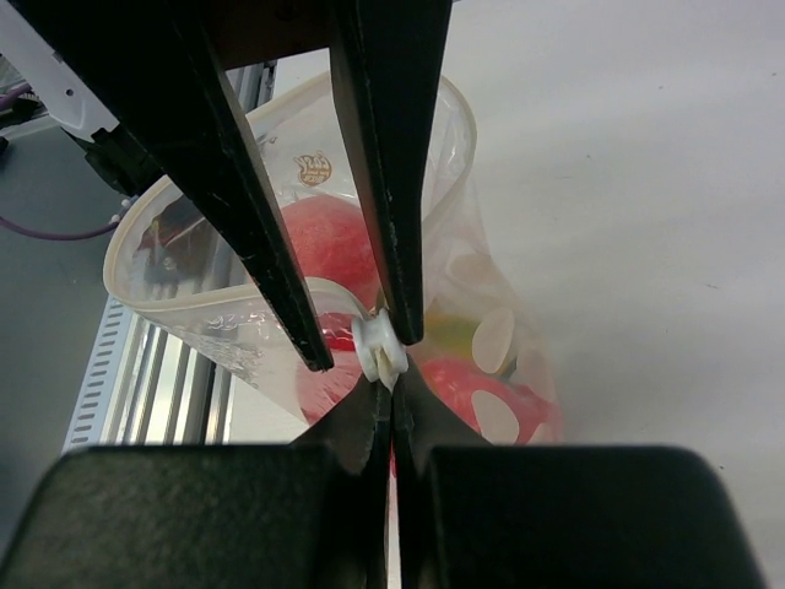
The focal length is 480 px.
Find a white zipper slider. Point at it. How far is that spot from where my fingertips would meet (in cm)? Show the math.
Where the fingertips would meet: at (391, 362), depth: about 14.9 cm
White zipper slider: at (378, 350), depth: about 11.0 cm
Forward = object depth - fingertip depth = 11.0 - 14.9 = -3.9 cm
Right of the fingertips: about -0.3 cm
Down from the fingertips: about -0.8 cm
Total distance = sqrt(forward^2 + right^2 + down^2) = sqrt((-3.9)^2 + (-0.3)^2 + (-0.8)^2) = 4.0 cm
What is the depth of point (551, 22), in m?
0.54
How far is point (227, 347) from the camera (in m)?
0.18
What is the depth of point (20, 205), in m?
0.65
